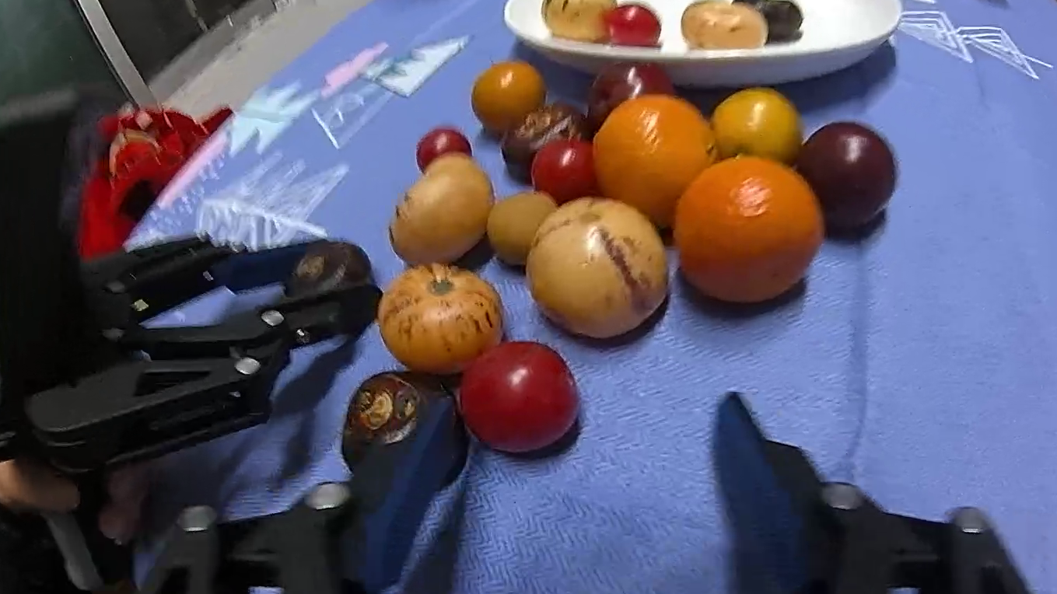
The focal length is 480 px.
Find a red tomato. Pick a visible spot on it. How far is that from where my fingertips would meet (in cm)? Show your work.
Where the fingertips would meet: pixel (586, 413), depth ≈ 12.9 cm
Red tomato: pixel (519, 396), depth ≈ 12.0 cm
Forward = object depth - fingertip depth = 12.0 - 12.9 = -0.9 cm
Right of the fingertips ≈ -1.7 cm
Down from the fingertips ≈ -0.7 cm
Distance = √(forward² + right² + down²) = √((-0.9)² + (-1.7)² + (-0.7)²) = 2.0 cm
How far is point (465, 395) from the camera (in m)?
0.127
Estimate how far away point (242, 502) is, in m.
0.137
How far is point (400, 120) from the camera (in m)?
0.285
